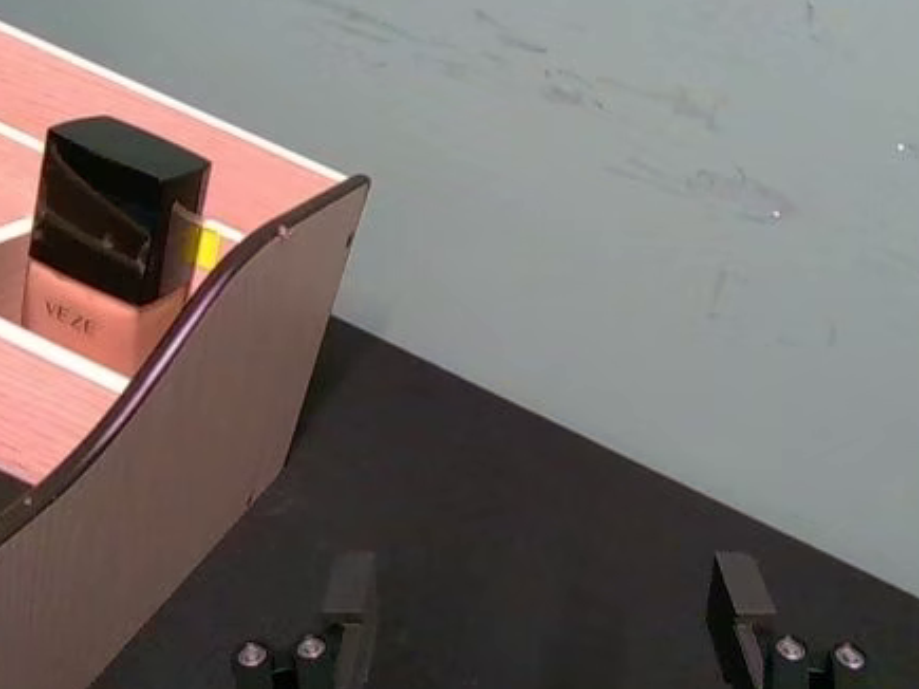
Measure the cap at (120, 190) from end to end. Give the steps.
Real span ≈ 4.8 cm
Opposite edges: (104, 290), (132, 125)
Apparent span = √((132 - 104)² + (290 - 125)²) = 167 px
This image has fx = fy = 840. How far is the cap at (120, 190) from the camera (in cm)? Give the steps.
Depth = focal length × real span / apparent span = 840 × 4.8 / 167 = 24.1 cm
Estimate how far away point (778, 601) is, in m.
0.400
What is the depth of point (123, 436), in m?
0.197
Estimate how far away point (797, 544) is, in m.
0.444
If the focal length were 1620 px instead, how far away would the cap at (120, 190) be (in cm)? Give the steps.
Depth = focal length × real span / apparent span = 1620 × 4.8 / 167 = 46.6 cm
